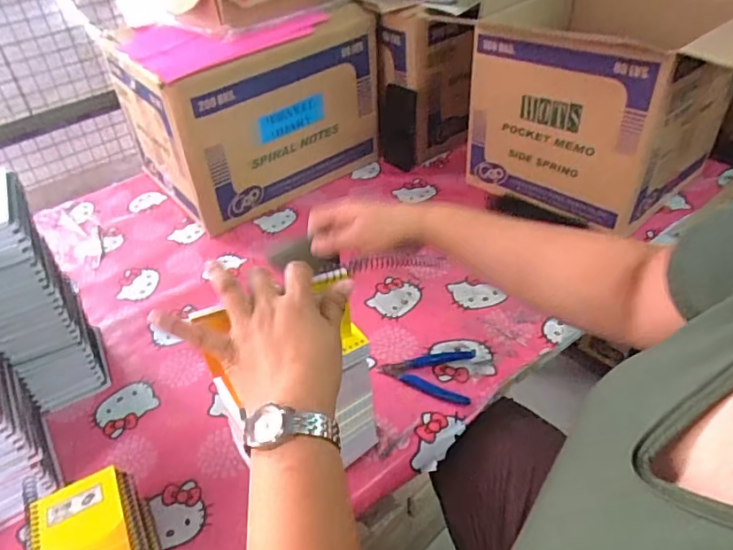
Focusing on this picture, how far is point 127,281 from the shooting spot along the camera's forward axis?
0.876m

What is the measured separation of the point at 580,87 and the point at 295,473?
2.302 feet

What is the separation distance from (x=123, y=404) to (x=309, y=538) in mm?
492

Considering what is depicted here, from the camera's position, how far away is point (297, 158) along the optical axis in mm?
983

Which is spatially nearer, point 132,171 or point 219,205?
point 219,205

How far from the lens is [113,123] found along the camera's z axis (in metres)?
1.839

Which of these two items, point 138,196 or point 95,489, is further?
point 138,196

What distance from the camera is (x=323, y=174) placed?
104.9cm

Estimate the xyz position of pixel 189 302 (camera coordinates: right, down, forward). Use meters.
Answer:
(-0.285, 0.044, 0.822)

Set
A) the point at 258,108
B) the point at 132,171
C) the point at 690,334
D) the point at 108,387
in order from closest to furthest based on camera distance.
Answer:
the point at 690,334
the point at 108,387
the point at 258,108
the point at 132,171

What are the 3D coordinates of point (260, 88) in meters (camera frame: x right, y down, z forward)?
(-0.175, -0.306, 0.853)

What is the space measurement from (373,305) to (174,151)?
0.427 metres

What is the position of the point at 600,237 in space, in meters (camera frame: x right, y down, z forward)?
(0.206, -0.033, 0.485)

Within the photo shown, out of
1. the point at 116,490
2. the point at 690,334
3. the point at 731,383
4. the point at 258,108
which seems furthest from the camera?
the point at 258,108

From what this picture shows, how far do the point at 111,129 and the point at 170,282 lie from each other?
4.172ft

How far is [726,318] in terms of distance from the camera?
288 millimetres

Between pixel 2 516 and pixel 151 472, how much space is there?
0.159 metres

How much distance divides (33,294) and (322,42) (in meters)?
0.611

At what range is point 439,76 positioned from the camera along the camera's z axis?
1.019 m

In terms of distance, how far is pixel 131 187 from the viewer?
43.14 inches

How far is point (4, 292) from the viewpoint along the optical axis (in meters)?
0.556

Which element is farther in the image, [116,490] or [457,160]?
[457,160]

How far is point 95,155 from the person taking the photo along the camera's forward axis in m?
1.856
